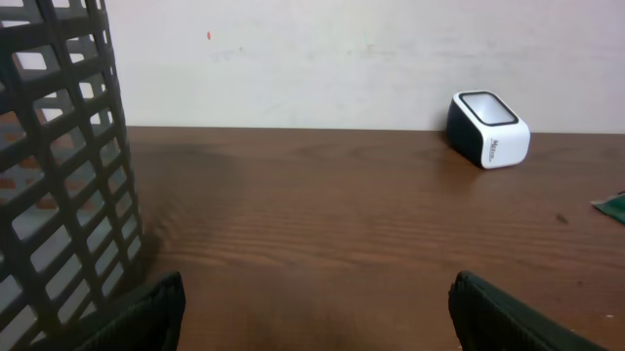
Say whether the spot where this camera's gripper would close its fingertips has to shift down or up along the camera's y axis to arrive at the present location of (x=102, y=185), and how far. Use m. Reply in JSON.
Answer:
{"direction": "up", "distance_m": 0.027}

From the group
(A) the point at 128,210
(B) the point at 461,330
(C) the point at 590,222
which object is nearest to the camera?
(B) the point at 461,330

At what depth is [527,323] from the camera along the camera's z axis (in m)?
0.06

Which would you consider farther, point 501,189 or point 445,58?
point 445,58

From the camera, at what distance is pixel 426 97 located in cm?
58.9

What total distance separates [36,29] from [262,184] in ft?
1.04

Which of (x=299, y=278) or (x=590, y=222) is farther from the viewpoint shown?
(x=590, y=222)

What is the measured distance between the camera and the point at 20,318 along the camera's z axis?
0.16 meters

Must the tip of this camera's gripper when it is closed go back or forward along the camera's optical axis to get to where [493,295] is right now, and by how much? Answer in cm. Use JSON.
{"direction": "back", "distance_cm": 2.0}

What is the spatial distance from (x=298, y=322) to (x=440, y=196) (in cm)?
26.4

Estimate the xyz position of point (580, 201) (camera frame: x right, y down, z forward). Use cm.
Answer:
(35.5, 3.4, 42.0)

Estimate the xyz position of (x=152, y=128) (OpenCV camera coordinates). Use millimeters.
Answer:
(-323, -96, 629)

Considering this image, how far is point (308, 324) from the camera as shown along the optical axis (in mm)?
268

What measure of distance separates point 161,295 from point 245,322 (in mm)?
210

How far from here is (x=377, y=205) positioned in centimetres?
41.3

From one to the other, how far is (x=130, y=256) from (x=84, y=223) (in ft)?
0.25

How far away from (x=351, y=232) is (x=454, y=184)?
0.19m

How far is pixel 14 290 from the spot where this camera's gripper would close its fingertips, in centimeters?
16.2

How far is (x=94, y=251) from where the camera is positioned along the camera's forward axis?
215mm

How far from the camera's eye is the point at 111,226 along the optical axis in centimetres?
23.6

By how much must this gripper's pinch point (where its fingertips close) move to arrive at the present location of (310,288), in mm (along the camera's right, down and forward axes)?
(-4, 72, 204)

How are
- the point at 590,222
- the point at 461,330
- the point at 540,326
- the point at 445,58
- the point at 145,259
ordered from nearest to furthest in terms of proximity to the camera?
the point at 540,326 < the point at 461,330 < the point at 145,259 < the point at 590,222 < the point at 445,58

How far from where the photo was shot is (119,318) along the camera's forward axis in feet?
0.21

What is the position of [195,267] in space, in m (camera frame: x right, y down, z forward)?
(-0.121, 0.093, 0.320)

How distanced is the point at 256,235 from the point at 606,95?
672mm

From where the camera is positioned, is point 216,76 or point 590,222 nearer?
point 590,222

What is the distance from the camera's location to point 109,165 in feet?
0.75
